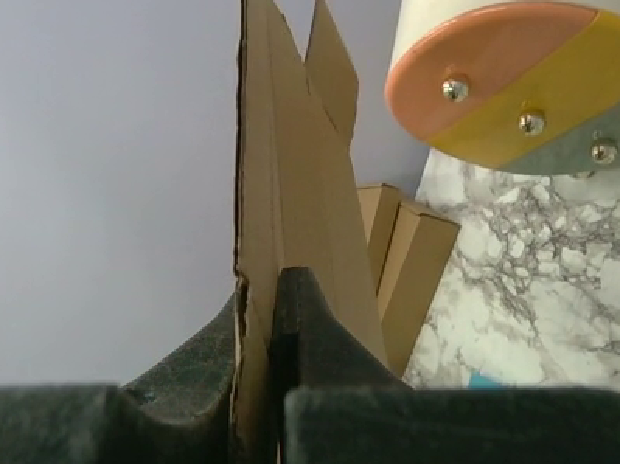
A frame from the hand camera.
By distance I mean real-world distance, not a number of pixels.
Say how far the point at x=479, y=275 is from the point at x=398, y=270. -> It's about 11.2 cm.
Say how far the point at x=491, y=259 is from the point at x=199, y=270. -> It's about 44.1 cm.
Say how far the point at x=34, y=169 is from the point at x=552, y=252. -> It's about 67.9 cm.
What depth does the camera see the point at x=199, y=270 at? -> The camera is 94.4 cm from the point at x=199, y=270.
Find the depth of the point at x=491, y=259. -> Depth: 73.4 cm.
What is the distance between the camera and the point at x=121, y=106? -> It's roughly 87.1 cm from the lens.
